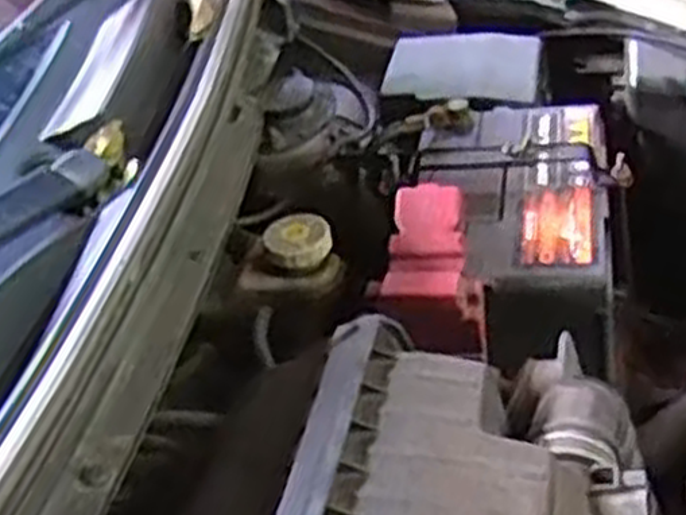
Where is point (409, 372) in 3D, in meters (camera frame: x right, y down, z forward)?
(0.040, 0.069, 0.640)

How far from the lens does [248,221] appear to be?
3.171 ft

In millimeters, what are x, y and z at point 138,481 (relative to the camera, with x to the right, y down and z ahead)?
(-134, 149, 742)

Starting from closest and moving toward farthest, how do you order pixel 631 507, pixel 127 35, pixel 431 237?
1. pixel 631 507
2. pixel 431 237
3. pixel 127 35

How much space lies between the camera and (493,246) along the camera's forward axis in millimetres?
786

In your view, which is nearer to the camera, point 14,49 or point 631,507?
point 631,507

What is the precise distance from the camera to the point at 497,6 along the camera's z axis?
3.554 feet

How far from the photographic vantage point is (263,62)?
3.466 ft

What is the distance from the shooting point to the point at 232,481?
0.601 m

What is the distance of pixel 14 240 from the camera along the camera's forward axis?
0.634m

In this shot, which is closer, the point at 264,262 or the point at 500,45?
the point at 264,262

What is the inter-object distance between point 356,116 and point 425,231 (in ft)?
1.123

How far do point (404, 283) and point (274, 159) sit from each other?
0.335 metres

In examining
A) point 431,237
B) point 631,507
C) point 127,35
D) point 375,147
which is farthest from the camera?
point 375,147

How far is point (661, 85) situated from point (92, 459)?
663 millimetres

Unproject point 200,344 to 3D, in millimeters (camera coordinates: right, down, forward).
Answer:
(-117, 71, 911)

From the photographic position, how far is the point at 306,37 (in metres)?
1.089

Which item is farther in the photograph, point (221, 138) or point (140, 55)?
point (221, 138)

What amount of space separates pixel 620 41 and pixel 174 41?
45.3 centimetres

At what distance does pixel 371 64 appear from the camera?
1097 millimetres

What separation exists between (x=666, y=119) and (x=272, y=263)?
428 mm

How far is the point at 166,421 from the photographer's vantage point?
0.757 m

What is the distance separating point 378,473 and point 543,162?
0.344 metres
